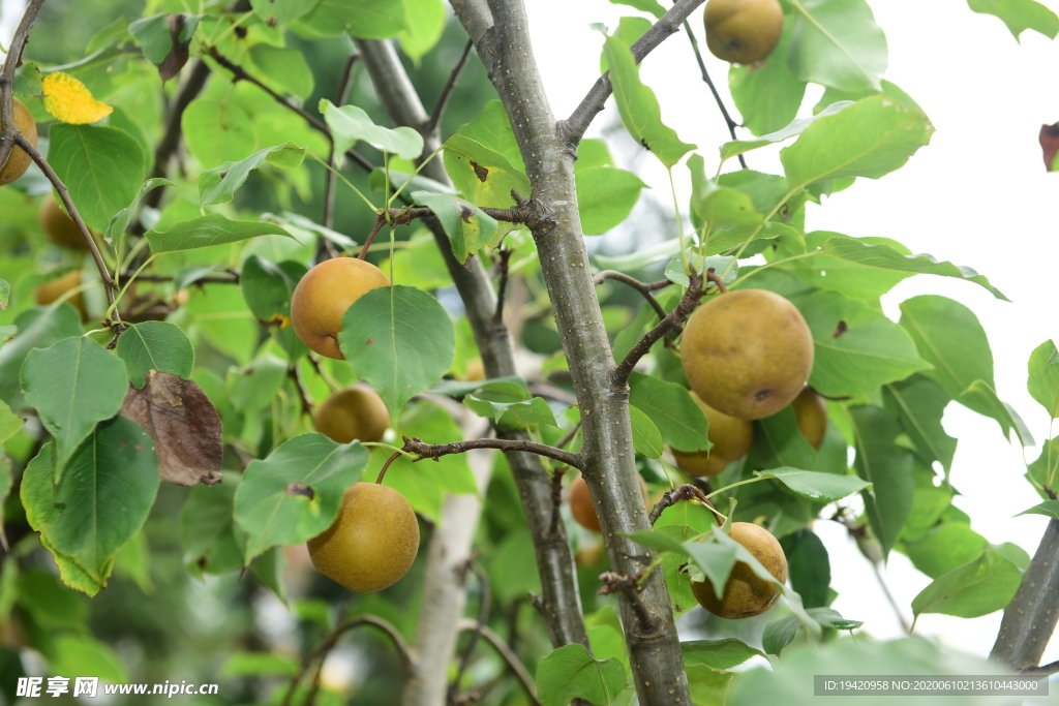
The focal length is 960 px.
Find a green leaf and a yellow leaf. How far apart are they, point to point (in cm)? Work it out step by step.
Green leaf: pixel (874, 262), depth ≈ 46.9 cm
Yellow leaf: pixel (72, 99), depth ≈ 56.2 cm
Offset in the image plane ≈ 44.6 cm
Depth offset = 56.2 − 46.9 = 9.3 cm
Total distance = √(offset in the image plane² + depth offset²) = √(44.6² + 9.3²) = 45.6 cm
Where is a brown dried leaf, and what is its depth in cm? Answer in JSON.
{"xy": [178, 428], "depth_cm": 48.3}
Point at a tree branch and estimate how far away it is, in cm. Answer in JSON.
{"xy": [488, 444], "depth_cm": 42.6}
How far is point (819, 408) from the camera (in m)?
0.610
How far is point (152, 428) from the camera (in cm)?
47.9
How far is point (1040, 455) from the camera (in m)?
0.528
